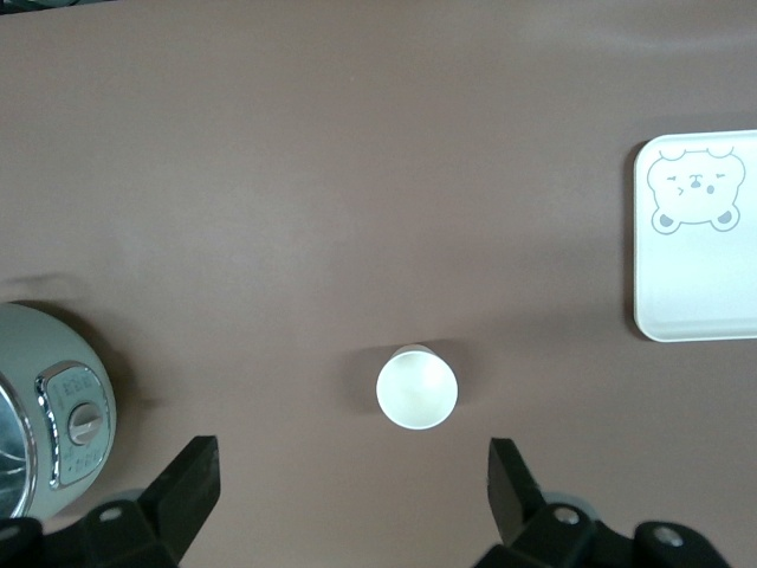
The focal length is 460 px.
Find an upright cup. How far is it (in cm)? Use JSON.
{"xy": [416, 388], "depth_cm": 44.9}
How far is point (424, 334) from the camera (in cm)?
51.7
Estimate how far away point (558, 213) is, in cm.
50.0
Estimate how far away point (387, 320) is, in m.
0.52
